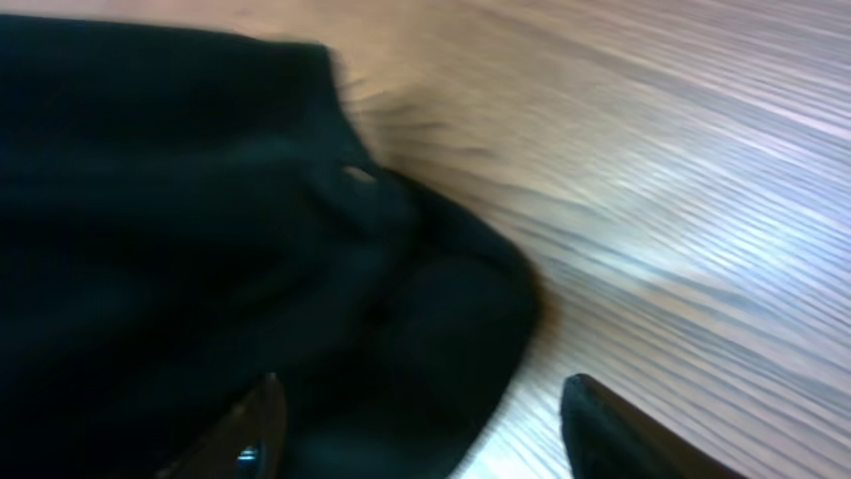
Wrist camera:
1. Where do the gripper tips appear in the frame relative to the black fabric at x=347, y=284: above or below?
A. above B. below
B
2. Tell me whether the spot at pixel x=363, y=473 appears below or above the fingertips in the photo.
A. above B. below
B
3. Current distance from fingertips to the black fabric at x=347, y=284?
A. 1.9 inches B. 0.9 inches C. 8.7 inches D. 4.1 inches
C
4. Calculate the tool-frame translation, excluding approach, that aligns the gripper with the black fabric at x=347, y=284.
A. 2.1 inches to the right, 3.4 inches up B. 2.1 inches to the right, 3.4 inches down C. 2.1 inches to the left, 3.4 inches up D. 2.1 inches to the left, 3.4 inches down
D
